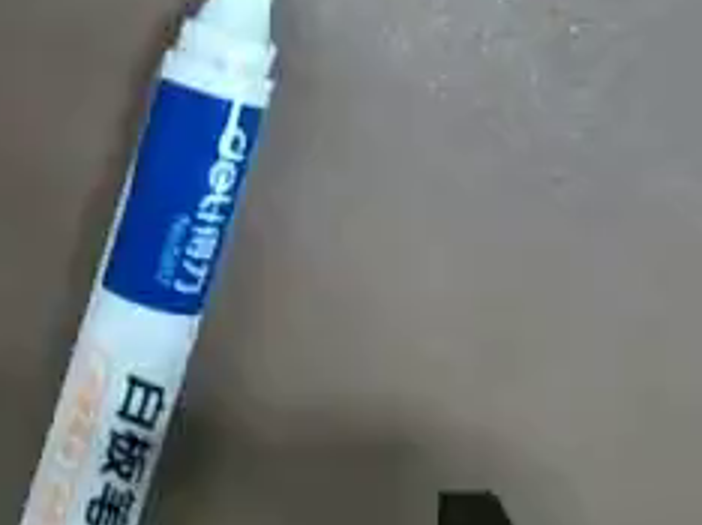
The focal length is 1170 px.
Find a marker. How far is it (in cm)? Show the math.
Position in the image: (88, 490)
Edges: (79, 334), (185, 367)
Span in pixels = √((185 - 79)² + (367 - 334)²) = 111 px
Physical span ≈ 1.4 cm
Depth = focal length × physical span / span in pixels = 1170 × 1.4 / 111 = 14.8 cm
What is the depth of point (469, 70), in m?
0.16
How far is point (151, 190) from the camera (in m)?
0.15
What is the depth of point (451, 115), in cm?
16.0
